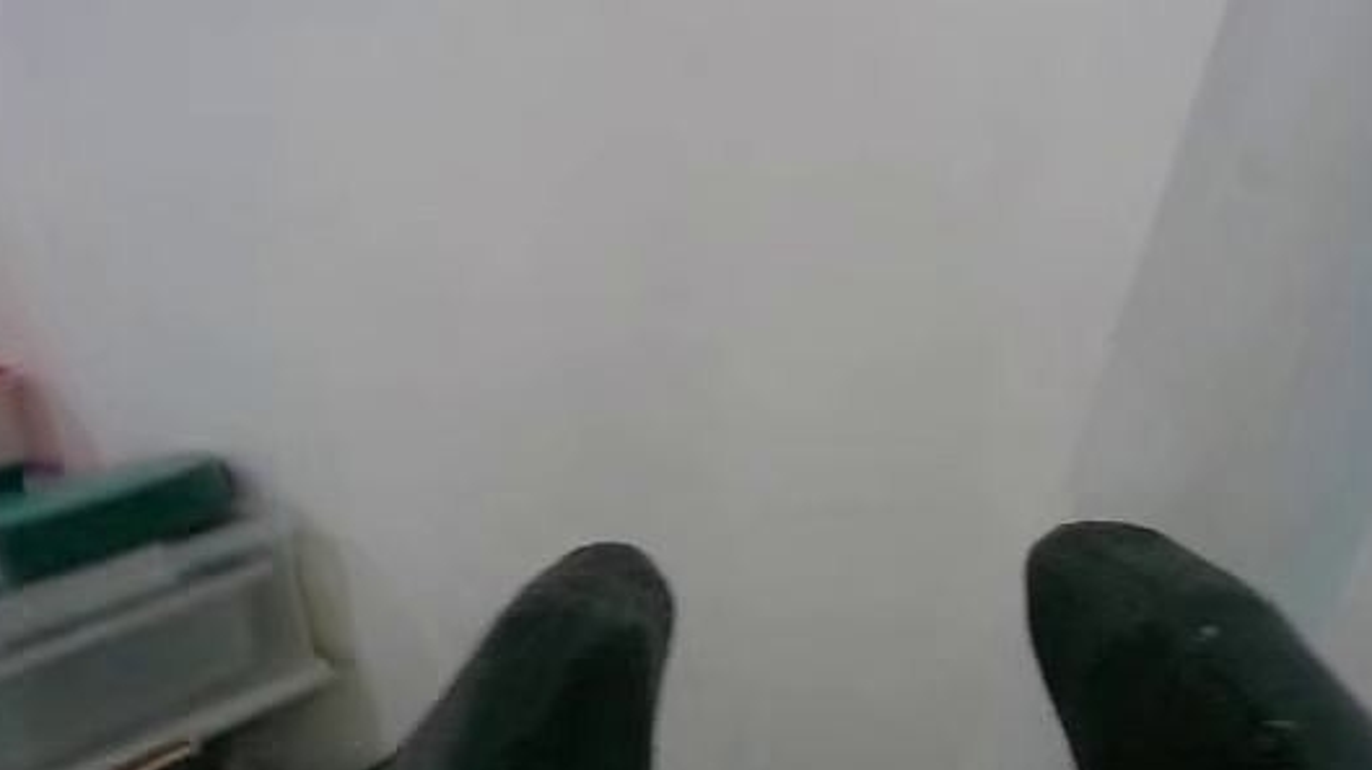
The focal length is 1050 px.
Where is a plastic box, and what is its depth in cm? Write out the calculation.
Pixel: (143, 652)
Edges: (81, 574), (142, 756)
Size in the image = √((142 − 81)² + (756 − 574)²) = 192 px
Real size ≈ 15.6 cm
Distance = focal length × real size ÷ size in the image = 1050 × 15.6 ÷ 192 = 85.3 cm
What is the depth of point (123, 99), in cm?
83.7
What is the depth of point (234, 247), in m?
0.828
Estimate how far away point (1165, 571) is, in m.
0.082
